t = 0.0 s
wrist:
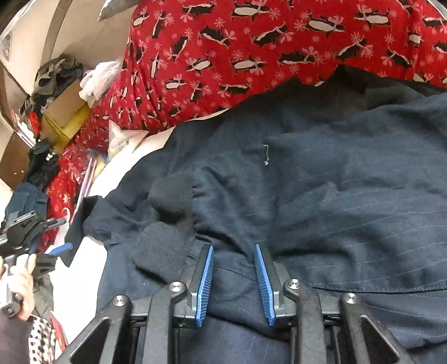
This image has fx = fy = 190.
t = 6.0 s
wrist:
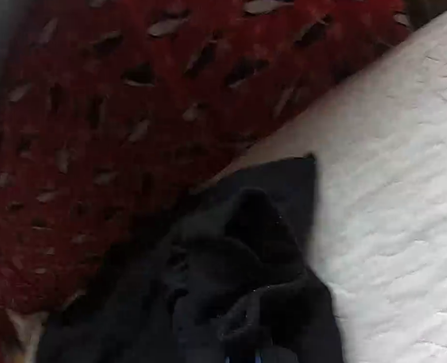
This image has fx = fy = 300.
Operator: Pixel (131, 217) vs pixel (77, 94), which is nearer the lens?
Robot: pixel (77, 94)
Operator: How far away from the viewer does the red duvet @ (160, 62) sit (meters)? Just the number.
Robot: 0.289
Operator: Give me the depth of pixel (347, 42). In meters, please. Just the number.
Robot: 0.278
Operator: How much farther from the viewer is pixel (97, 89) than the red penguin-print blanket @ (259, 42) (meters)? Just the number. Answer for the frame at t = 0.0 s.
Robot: 0.207
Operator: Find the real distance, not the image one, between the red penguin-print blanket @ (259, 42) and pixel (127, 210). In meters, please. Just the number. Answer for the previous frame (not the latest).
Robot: 0.290
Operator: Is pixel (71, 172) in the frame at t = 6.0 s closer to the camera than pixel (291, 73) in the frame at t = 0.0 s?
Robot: No
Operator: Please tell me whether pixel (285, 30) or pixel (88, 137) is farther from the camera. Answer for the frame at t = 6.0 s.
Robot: pixel (88, 137)
